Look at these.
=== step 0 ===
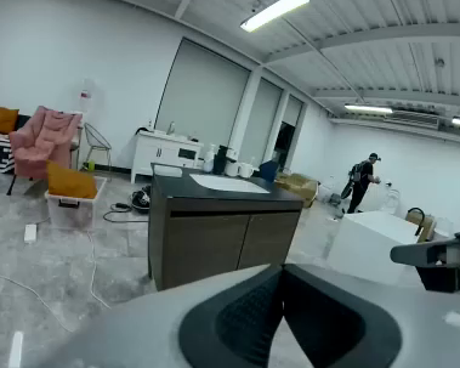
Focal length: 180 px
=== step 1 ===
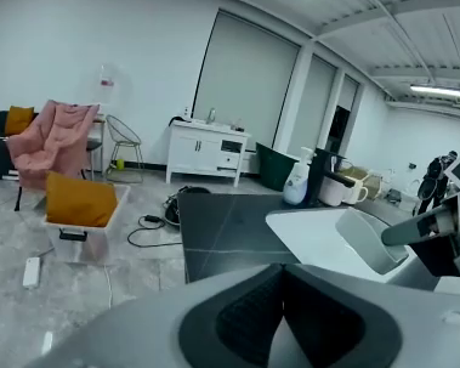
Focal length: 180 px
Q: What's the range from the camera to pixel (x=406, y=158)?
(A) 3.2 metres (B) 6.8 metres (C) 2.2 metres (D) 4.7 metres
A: (A)
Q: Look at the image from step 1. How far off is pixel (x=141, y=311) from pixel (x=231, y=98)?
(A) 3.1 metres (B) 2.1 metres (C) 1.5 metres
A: (A)
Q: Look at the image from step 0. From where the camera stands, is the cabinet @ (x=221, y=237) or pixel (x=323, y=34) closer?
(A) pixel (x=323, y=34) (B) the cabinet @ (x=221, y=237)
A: (B)
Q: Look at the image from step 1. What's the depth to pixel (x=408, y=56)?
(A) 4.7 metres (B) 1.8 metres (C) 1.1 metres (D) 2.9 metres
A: (B)
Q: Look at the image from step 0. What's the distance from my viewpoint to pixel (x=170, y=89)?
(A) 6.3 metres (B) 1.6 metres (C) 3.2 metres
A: (C)
